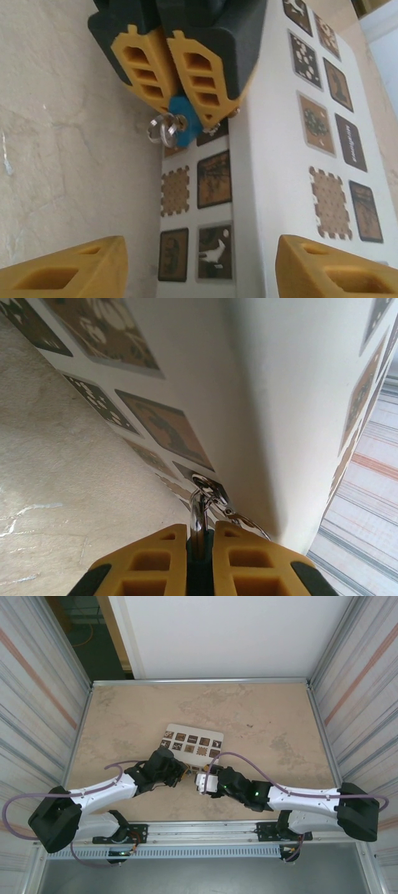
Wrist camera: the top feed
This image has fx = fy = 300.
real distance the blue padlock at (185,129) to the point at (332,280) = 9.2 centimeters.
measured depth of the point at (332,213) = 17.6 centimeters.
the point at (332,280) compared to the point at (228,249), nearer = The point at (332,280).
